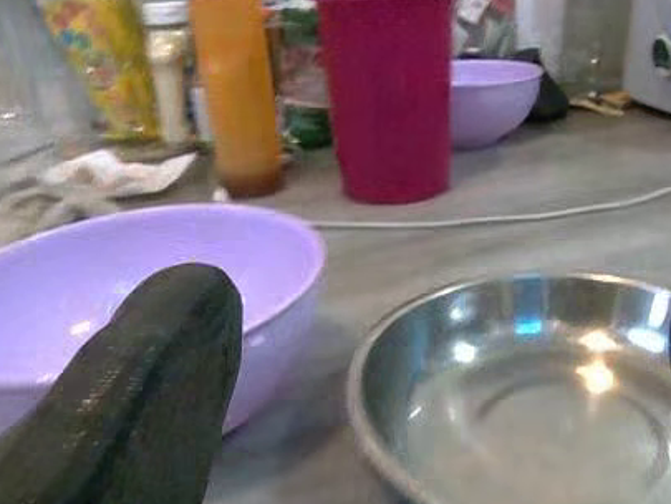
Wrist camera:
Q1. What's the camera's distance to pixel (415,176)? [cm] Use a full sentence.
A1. Pixel (415,176) appears at a camera distance of 47.6 centimeters.

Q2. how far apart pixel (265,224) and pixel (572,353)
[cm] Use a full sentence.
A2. Measured in 3D, the distance from pixel (265,224) to pixel (572,353) is 14.2 centimeters.

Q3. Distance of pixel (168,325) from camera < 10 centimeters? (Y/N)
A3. Y.

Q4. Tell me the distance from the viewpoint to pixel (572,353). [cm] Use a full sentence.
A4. Seen from the camera, pixel (572,353) lies at a depth of 27.0 centimeters.

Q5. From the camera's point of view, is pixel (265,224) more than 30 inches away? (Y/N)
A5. N.

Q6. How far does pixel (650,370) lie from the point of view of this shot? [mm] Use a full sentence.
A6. Seen from the camera, pixel (650,370) lies at a depth of 253 millimeters.

